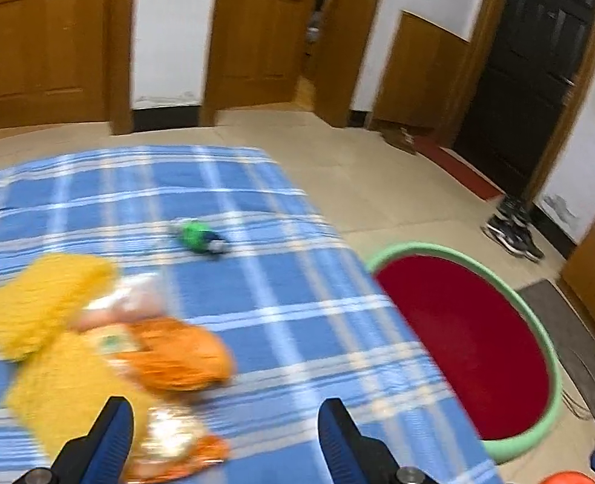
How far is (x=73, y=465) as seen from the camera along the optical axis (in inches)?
2.48

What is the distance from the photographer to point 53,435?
0.128 meters

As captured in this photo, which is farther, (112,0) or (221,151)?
(112,0)

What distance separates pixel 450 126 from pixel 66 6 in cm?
266.7

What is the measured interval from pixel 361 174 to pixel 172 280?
169.1 cm

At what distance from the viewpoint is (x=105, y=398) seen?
0.455 ft

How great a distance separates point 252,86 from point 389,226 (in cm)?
133.2

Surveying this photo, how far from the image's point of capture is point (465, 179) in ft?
7.639

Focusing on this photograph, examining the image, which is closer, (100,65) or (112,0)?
(112,0)

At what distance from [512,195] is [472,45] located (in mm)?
1133

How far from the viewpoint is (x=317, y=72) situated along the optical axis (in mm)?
2415

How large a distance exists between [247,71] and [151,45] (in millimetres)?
770

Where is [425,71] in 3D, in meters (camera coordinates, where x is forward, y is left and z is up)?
(2.328, -0.930, 1.213)

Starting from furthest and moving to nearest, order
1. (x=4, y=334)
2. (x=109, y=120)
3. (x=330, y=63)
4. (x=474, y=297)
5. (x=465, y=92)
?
(x=465, y=92) > (x=330, y=63) > (x=109, y=120) > (x=474, y=297) > (x=4, y=334)

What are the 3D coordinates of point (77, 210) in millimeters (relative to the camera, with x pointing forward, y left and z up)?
(283, 188, 34)

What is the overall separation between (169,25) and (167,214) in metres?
1.562

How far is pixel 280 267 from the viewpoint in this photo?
29.1 centimetres

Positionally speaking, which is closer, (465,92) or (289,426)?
(289,426)

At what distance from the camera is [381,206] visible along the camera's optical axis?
5.347 ft

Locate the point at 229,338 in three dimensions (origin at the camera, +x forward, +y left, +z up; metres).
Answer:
(0.226, 0.042, -0.061)

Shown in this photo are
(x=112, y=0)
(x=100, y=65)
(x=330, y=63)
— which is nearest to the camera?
(x=112, y=0)

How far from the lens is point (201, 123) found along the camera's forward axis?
1.868m

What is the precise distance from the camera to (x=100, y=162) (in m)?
0.344
